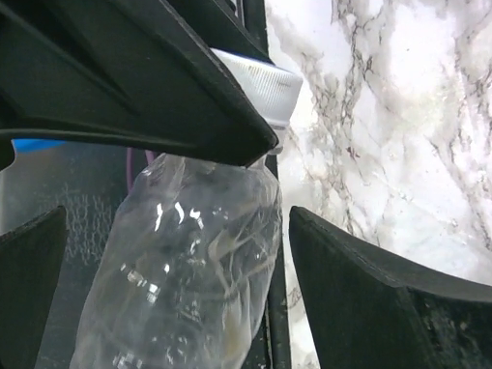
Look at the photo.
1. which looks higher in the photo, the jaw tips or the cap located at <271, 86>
the cap located at <271, 86>
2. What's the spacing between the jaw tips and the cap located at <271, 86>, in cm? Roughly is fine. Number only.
7
